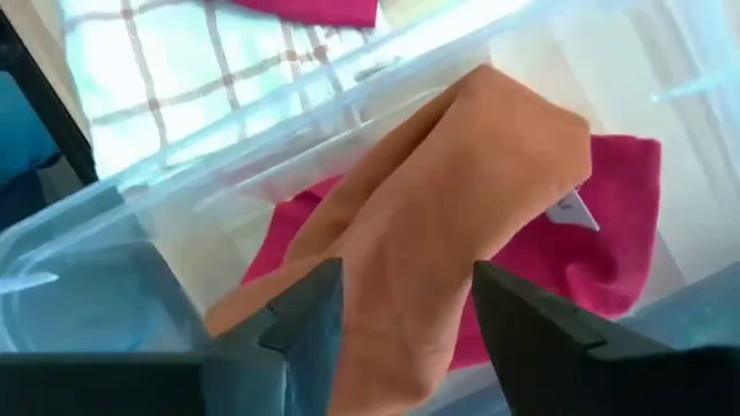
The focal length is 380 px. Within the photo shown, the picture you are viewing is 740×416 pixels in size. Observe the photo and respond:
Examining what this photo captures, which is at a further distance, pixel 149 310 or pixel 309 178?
pixel 149 310

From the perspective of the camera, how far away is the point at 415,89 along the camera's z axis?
9.93 inches

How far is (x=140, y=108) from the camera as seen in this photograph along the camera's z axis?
9.99 inches

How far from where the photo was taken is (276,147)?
247mm

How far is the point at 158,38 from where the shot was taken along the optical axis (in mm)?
250

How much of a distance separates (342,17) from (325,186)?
10.7cm

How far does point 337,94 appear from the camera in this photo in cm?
23.7

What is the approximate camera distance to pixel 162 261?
0.28 meters

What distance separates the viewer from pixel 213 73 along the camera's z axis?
0.25 meters

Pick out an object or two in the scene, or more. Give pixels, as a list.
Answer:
- rust-orange towel (463, 197)

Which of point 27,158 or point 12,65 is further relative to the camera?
point 27,158

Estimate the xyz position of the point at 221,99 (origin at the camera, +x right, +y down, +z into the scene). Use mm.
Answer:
(-102, -73, 247)

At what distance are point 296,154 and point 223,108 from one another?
56 mm

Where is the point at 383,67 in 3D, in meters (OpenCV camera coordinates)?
(0.005, -0.092, 0.241)

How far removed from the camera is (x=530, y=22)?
242 mm

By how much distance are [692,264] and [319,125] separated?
0.27m

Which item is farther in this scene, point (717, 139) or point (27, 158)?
point (27, 158)

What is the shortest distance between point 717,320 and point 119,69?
44.3cm
